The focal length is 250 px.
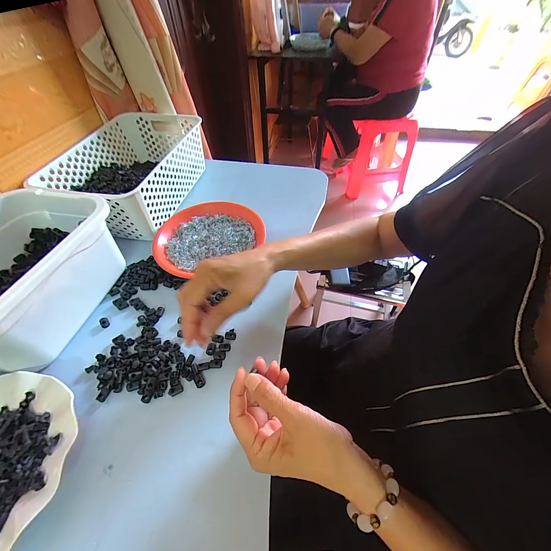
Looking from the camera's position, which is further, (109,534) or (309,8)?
(309,8)

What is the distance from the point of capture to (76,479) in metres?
0.250

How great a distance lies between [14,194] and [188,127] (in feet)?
1.132

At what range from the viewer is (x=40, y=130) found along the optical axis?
0.436m

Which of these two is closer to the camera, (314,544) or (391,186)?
(314,544)

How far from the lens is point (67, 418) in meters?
0.279

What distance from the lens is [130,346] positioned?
346 mm

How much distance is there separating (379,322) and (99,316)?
1.599ft

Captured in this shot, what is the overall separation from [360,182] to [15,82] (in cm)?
149.6

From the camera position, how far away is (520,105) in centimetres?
187.1

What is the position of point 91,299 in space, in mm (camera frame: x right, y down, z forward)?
(-279, 37, 384)

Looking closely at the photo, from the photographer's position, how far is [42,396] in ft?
0.976

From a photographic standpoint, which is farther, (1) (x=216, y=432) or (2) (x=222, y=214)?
(2) (x=222, y=214)

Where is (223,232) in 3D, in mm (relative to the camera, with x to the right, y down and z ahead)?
(-99, -81, 481)

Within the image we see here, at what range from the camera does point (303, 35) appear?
1272 millimetres

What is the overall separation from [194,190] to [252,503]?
0.574m

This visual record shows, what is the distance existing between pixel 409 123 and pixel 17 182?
1682 millimetres

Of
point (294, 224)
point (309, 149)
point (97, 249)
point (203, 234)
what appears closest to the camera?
point (97, 249)

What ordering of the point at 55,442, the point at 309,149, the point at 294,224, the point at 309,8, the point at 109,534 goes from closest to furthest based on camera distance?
the point at 109,534 → the point at 55,442 → the point at 294,224 → the point at 309,8 → the point at 309,149

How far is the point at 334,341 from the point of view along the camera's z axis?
0.517 m

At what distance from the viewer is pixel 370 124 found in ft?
4.591

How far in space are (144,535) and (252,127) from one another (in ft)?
8.238

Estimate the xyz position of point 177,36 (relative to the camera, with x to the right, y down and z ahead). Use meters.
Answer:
(-0.388, -0.949, 1.012)
